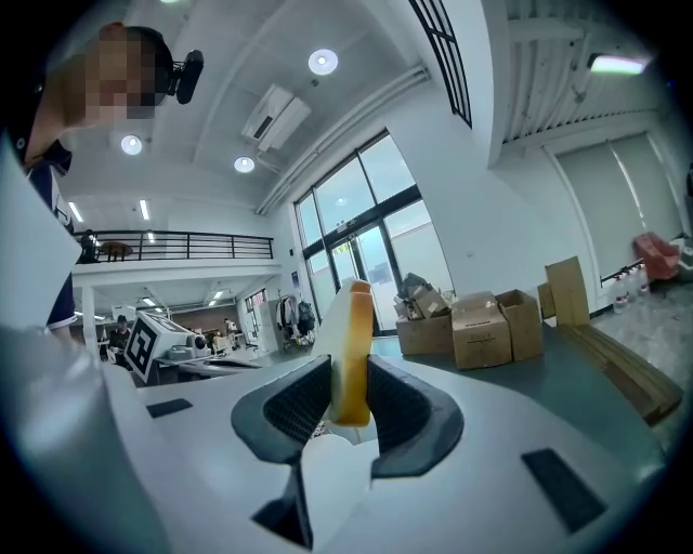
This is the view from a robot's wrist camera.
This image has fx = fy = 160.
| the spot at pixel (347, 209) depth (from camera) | 12.4 ft. |
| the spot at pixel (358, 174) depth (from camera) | 11.5 ft. |
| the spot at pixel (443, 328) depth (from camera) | 6.2 ft. |
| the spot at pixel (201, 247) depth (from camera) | 11.3 ft. |
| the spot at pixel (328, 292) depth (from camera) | 13.9 ft. |
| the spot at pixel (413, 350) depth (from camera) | 7.1 ft. |
